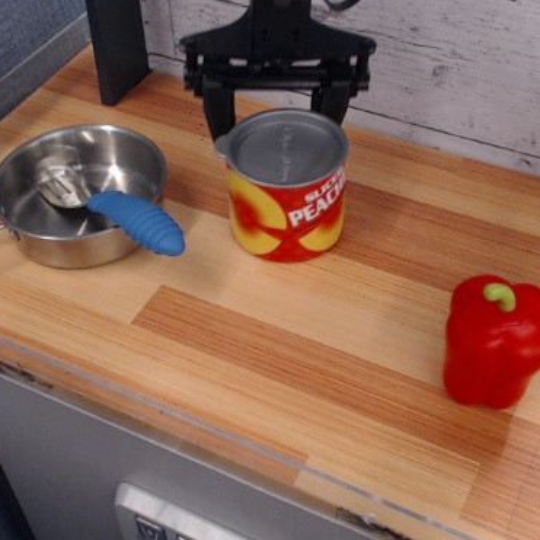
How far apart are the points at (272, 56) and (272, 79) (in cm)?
2.2
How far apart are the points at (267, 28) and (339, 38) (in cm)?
4.6
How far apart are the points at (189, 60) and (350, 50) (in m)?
0.09
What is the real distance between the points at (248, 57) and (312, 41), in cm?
3.6
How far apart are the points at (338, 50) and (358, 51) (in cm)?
1.1
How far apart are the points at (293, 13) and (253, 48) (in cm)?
3.0
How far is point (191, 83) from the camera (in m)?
0.48
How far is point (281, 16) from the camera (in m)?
0.44
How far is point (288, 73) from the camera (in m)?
0.48
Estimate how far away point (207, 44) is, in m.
0.46
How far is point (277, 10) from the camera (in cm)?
43.5
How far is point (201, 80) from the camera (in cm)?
47.7
